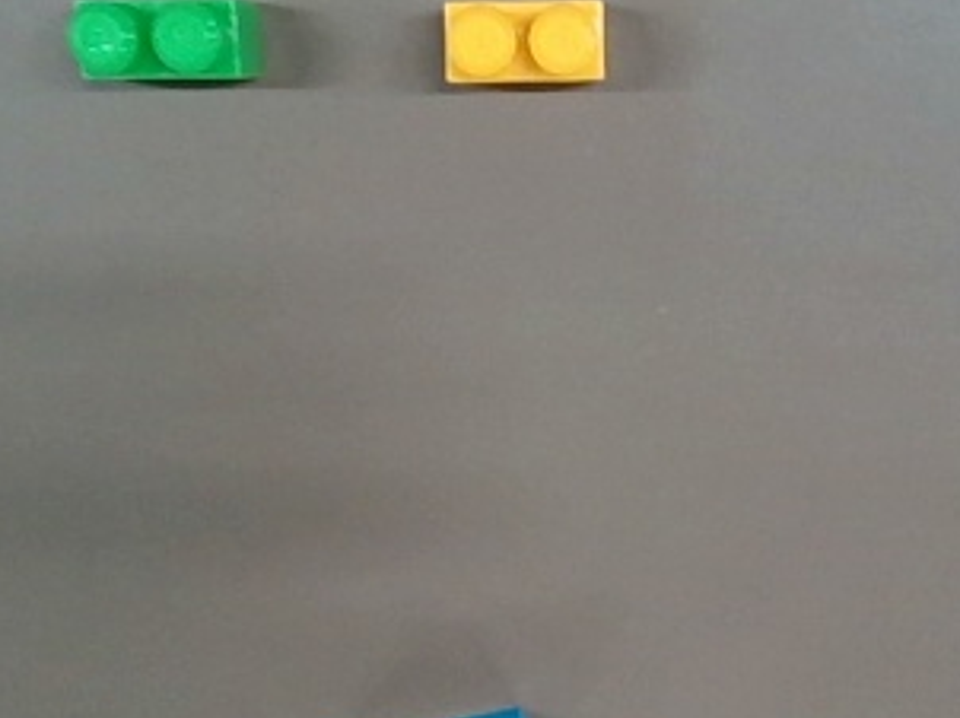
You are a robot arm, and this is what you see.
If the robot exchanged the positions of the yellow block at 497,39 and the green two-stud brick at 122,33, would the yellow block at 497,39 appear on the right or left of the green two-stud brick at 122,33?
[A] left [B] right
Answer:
A
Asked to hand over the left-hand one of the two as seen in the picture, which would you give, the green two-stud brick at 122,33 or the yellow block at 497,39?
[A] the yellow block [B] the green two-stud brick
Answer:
B
